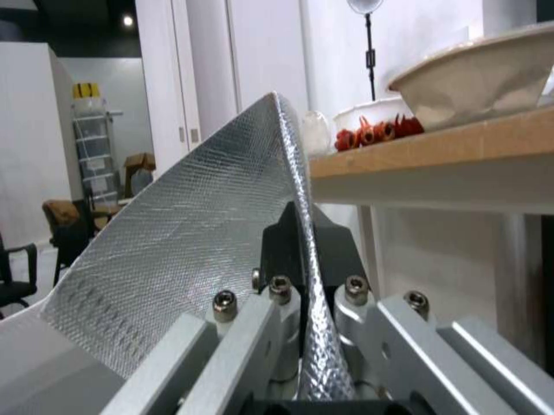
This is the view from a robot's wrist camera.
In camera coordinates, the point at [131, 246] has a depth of 6.5 inches.
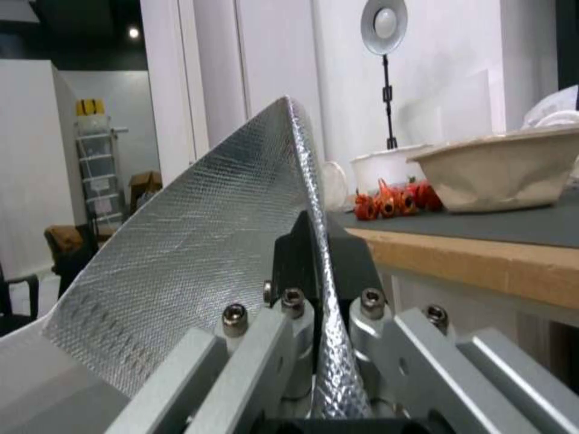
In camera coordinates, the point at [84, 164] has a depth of 125.9 inches.
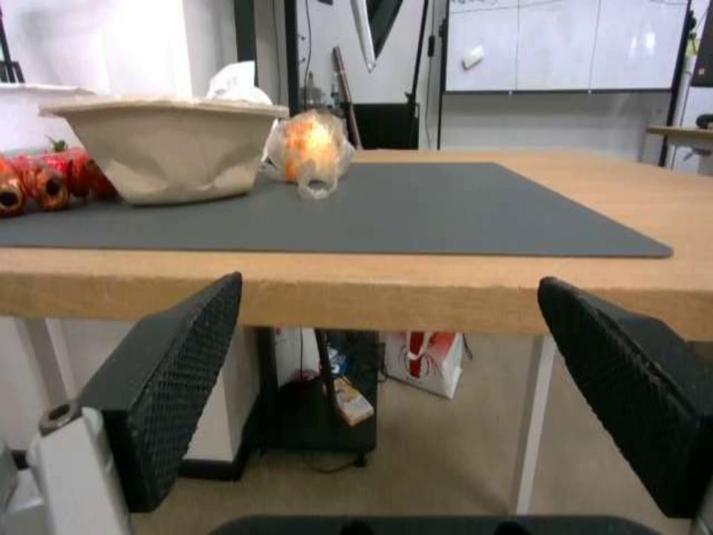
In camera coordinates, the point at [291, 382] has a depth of 52.5 inches.
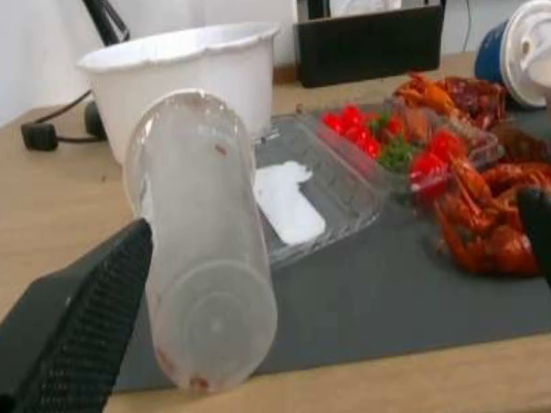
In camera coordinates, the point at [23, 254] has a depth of 14.3 inches.
